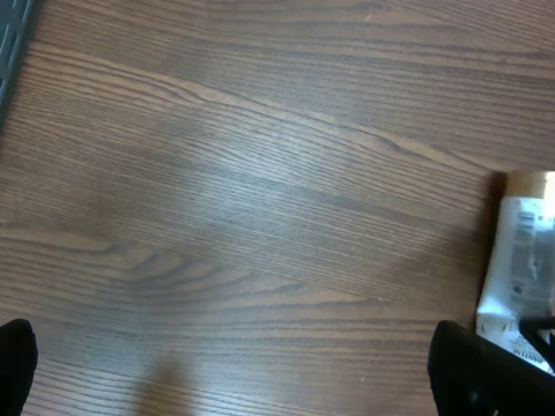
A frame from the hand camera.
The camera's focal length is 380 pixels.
Input: left or right of the jaws: the tube near (524, 266)
Output: right
Input: How far in front of the tool tip does the tube near (524, 266) sit along the approach axis, ignoring sideways offset? A rough figure will do. Write numbers in words.
Output: twenty-two centimetres
